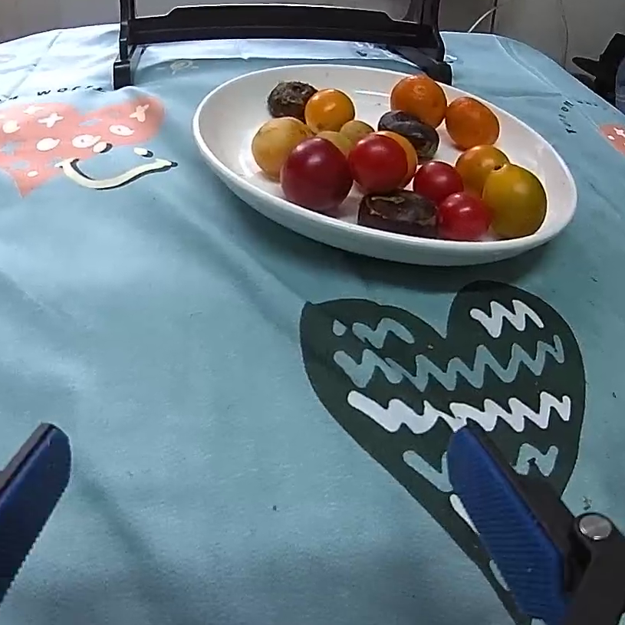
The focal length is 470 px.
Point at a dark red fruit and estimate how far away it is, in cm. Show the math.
Pixel: (314, 171)
Edge pixels: (287, 156), (347, 196)
Size in pixels = √((347 - 287)² + (196 - 156)²) = 72 px
Physical size ≈ 3.7 cm
Distance from the camera = focal length · physical size / size in pixels = 470 · 3.7 / 72 = 24.2 cm
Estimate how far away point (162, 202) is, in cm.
26.3
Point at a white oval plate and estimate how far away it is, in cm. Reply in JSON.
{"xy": [233, 112], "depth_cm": 32.2}
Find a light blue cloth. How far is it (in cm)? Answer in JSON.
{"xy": [250, 590], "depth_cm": 12.7}
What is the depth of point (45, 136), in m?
0.32
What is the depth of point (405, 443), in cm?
16.8
